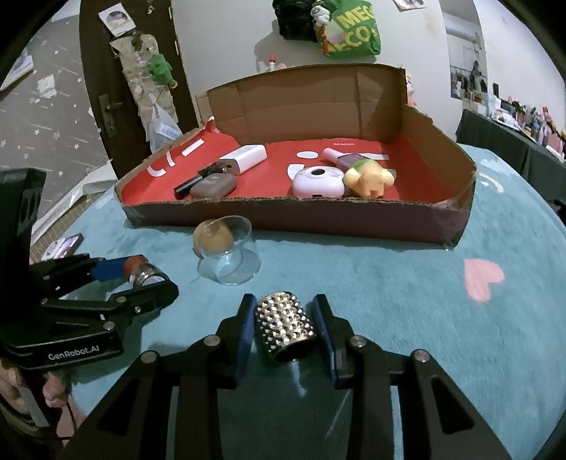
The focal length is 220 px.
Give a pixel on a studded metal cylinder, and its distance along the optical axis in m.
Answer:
(285, 327), 0.092 m

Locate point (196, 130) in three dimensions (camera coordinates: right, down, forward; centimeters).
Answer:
(-15.6, -20.6, 32.6)

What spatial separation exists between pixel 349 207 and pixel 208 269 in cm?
11.3

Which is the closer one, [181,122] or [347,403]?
[347,403]

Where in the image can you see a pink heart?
[483, 278]

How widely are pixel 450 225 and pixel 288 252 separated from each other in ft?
0.40

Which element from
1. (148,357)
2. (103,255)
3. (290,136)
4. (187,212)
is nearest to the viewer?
(148,357)

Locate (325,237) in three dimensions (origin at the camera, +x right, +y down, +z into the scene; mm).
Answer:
(33, -6, 167)

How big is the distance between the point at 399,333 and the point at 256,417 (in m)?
0.09

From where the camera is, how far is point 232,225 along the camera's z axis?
15.9cm

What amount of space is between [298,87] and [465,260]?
0.34m

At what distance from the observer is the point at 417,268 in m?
0.13

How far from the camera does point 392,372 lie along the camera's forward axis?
6.1 cm

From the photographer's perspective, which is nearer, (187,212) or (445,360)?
(445,360)

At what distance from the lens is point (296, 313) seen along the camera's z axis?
0.324 feet

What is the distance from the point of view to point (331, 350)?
72 millimetres

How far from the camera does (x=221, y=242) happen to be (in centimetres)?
16.6

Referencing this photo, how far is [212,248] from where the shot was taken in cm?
16.4

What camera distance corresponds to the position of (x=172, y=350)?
0.371ft
